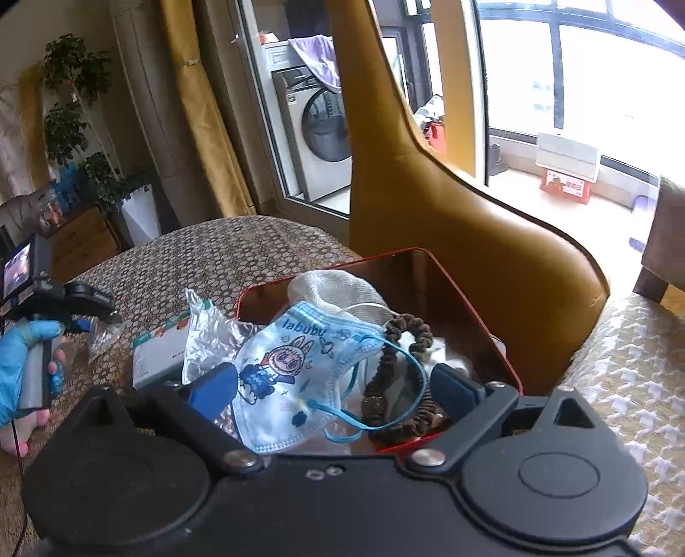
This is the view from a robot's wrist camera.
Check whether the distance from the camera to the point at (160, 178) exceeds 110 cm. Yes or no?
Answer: yes
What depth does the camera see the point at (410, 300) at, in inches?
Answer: Somewhere near 12.1 in.
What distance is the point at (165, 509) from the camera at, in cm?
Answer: Estimated at 3.8 cm.
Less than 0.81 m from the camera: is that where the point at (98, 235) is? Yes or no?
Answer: no
